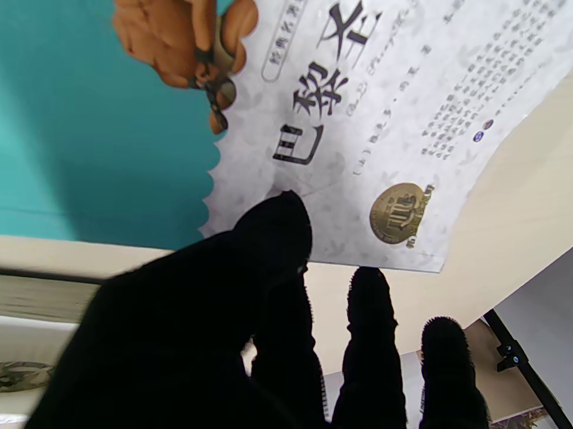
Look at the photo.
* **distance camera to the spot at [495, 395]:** 50 centimeters
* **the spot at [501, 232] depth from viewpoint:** 22 centimeters
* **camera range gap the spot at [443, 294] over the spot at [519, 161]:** 14 centimeters
